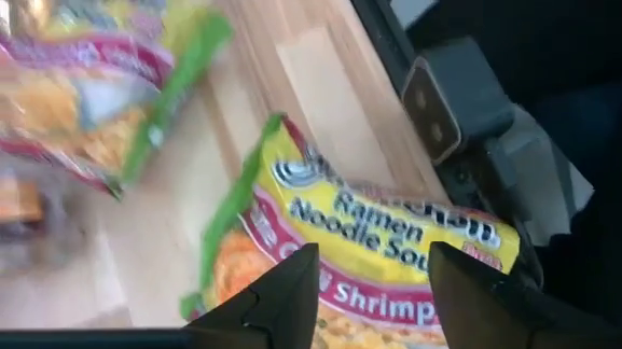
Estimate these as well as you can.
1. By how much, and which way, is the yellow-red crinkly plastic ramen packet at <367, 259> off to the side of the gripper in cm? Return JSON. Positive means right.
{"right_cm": -0.2}
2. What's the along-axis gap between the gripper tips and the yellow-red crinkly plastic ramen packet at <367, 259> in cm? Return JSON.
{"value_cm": 2.9}
